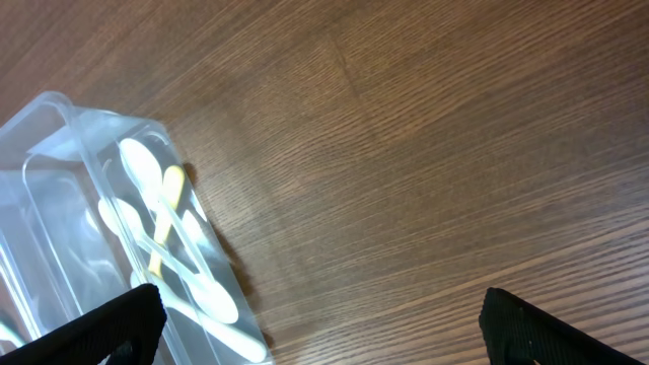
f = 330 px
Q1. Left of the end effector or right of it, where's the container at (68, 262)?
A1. For the container at (68, 262), it's left.

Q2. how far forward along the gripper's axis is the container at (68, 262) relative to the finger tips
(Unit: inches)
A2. About 9.3 in, forward only.

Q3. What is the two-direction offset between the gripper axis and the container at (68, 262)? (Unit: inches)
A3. It's 11.8 in left and 6.9 in down in the gripper's frame.

